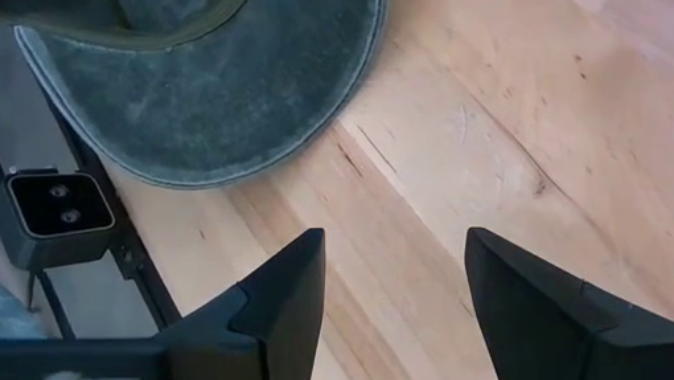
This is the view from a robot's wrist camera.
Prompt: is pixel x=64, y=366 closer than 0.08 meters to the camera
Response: Yes

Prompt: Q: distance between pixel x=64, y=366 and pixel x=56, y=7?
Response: ~0.281 meters

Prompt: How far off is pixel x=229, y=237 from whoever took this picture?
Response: ~0.218 meters

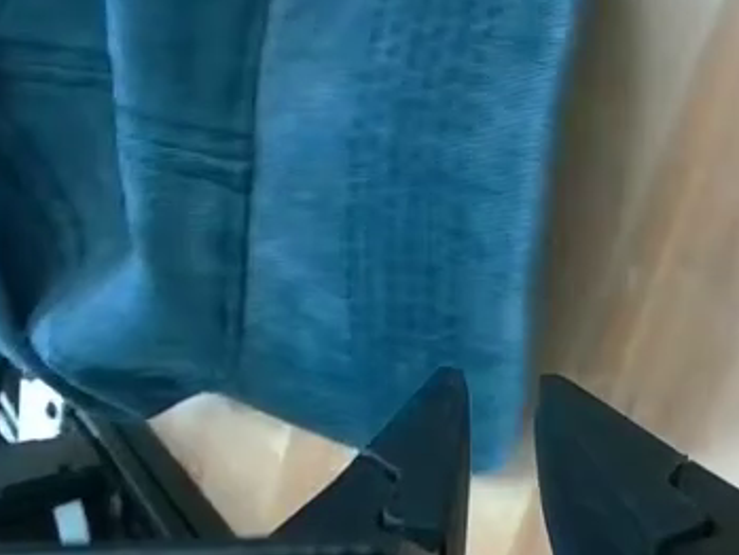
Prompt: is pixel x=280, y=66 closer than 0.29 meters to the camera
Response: Yes

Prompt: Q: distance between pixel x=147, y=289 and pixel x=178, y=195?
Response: ~0.023 meters

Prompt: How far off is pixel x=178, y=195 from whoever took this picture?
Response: ~0.163 meters

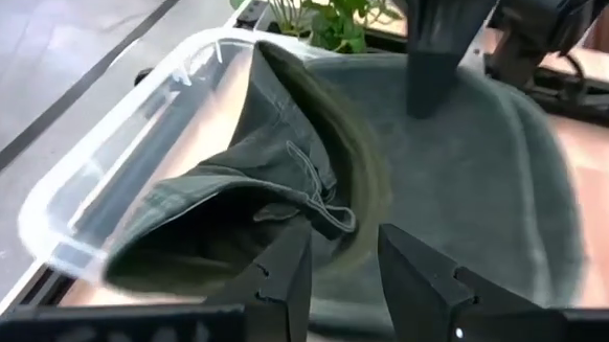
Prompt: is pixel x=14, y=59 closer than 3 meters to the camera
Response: Yes

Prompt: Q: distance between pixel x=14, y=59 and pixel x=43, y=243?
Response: ~2.162 meters

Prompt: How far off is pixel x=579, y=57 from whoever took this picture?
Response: ~0.503 meters

